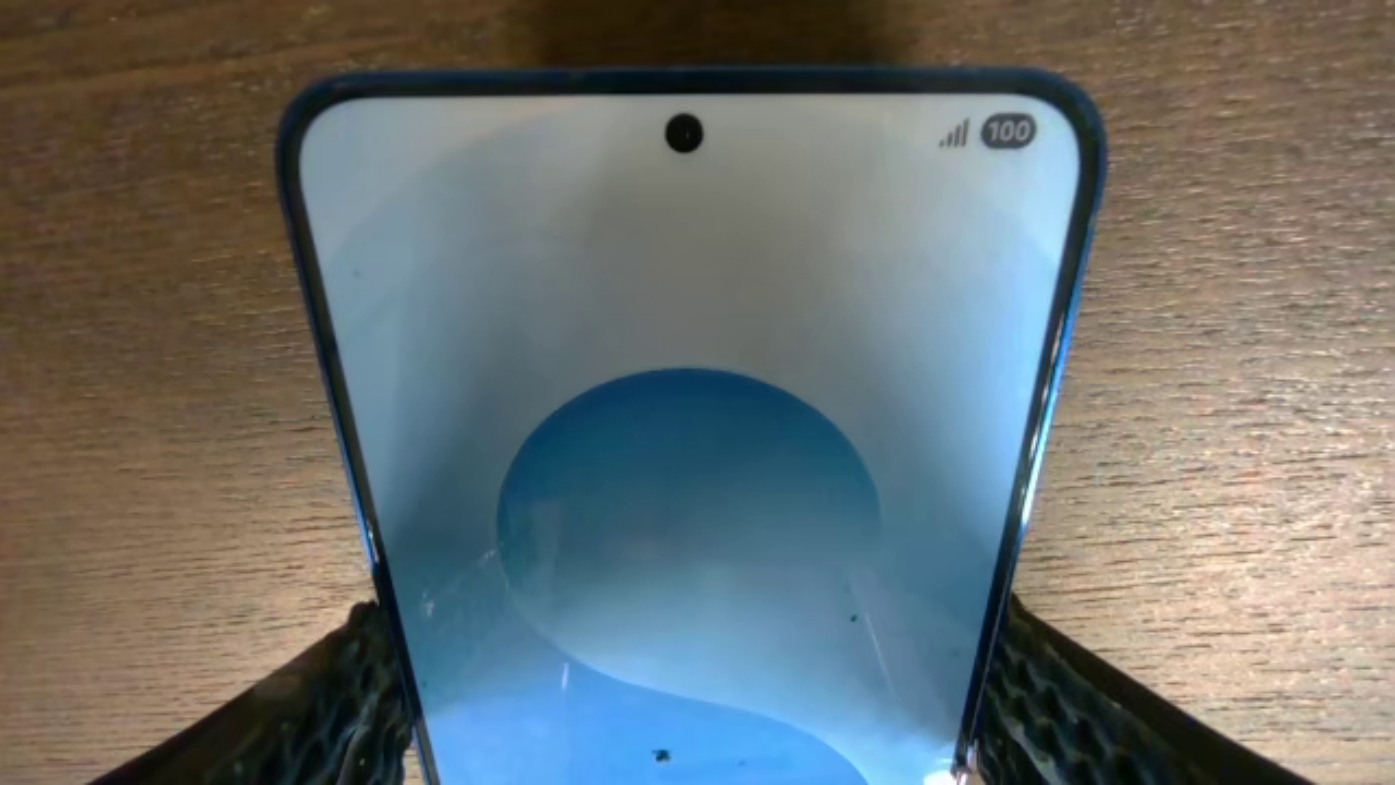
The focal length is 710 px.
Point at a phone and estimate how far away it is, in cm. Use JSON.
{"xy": [694, 286], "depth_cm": 6.9}
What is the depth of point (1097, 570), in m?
0.11
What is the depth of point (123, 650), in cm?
14.2
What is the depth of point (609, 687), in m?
0.09
